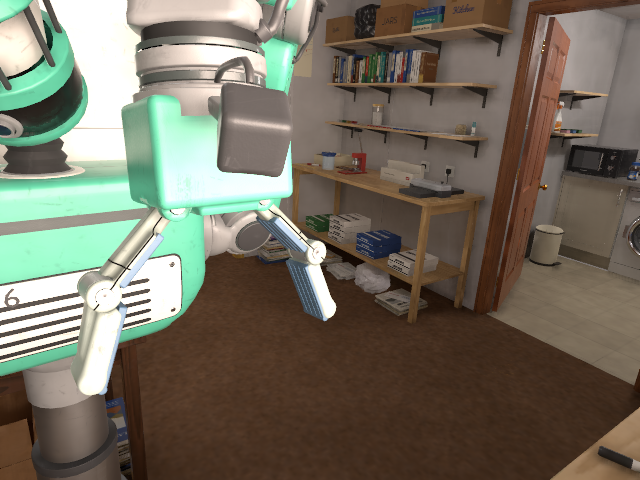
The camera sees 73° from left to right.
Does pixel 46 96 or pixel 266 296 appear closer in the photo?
pixel 46 96

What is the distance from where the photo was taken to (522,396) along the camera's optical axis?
7.607 feet

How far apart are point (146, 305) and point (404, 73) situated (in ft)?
10.005

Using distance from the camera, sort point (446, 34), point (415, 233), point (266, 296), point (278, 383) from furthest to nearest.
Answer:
point (415, 233) → point (266, 296) → point (446, 34) → point (278, 383)

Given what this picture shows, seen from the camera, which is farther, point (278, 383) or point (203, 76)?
point (278, 383)

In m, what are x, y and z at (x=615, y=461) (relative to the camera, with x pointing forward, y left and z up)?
(0.747, -0.514, -0.385)

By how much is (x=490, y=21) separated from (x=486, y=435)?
234.6cm

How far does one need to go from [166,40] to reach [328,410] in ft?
7.084

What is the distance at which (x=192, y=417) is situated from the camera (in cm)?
203.4

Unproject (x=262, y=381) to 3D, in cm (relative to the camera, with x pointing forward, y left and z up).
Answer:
(232.1, 31.1, -76.4)

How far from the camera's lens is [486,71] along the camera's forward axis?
9.615 ft

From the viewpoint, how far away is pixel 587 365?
2642mm

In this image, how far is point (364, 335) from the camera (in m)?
2.840

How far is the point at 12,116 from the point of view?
1.444 ft

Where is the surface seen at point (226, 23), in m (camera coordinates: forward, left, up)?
(0.194, 0.042, 0.098)

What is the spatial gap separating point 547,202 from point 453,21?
8.189ft

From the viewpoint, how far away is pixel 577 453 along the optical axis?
194.8 centimetres

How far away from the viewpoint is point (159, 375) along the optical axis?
91.44 inches

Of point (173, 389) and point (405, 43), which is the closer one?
point (173, 389)

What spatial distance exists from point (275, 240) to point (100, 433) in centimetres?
328.3

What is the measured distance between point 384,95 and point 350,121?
1.254 ft

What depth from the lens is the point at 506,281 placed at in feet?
10.953

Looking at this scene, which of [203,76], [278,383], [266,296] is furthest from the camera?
[266,296]
